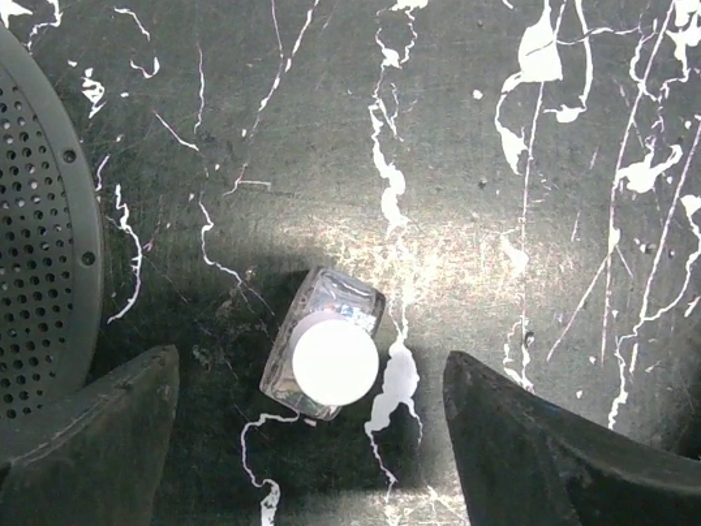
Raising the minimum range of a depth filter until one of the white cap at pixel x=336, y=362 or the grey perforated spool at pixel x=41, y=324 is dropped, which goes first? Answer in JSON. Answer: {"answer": "the white cap"}
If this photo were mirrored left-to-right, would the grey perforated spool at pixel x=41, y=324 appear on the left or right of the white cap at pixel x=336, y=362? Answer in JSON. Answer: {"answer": "right"}
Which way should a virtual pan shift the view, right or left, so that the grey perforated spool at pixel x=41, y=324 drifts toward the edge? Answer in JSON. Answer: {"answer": "right"}
